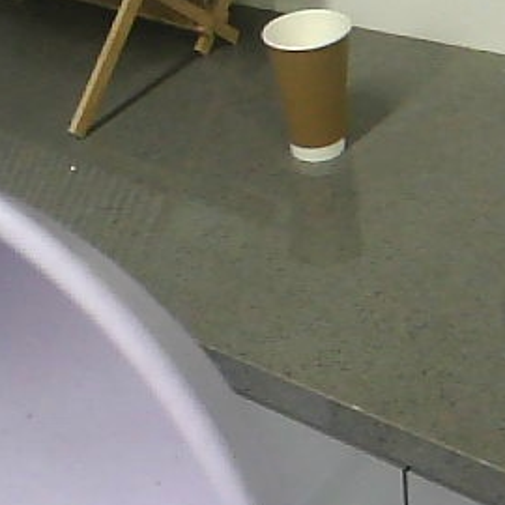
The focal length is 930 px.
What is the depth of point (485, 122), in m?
1.031
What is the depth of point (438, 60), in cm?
114.6
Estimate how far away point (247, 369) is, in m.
0.783
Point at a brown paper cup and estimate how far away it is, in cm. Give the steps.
Pixel: (307, 40)
Endpoints: (306, 10), (306, 159)
Size in the image = 159 - 10 = 149 px
True size ≈ 14.9 cm
Distance from the camera = focal length · true size / size in the image = 930 · 14.9 / 149 = 93.0 cm
